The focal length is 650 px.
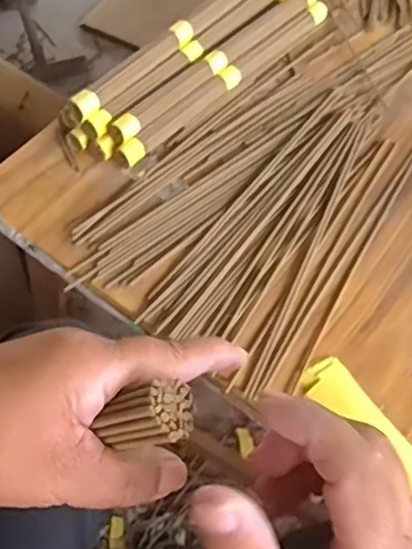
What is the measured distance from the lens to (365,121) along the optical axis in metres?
0.67

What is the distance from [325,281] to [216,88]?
0.24 m

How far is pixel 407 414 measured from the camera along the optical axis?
50.7 centimetres

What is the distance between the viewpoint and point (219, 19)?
2.276 ft

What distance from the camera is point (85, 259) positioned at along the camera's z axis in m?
0.56

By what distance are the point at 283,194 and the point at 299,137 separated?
76 millimetres

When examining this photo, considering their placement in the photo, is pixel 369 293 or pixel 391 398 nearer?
pixel 391 398

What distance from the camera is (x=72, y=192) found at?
60.2cm

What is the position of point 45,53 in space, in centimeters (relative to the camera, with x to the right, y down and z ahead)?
(-34.0, -46.4, 134.2)

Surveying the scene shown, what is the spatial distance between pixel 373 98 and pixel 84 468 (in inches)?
22.91

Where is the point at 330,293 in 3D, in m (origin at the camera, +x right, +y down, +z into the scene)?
(0.104, 0.016, 0.562)

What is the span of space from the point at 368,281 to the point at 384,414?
12.2 centimetres

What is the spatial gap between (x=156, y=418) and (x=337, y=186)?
0.46 m

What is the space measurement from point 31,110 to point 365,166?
400mm

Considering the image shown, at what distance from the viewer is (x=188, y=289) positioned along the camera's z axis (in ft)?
1.80

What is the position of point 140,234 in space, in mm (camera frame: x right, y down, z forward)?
(-59, -36, 576)

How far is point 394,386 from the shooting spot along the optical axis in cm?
51.9

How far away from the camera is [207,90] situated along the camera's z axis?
0.66 meters

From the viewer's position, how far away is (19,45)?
1336 millimetres
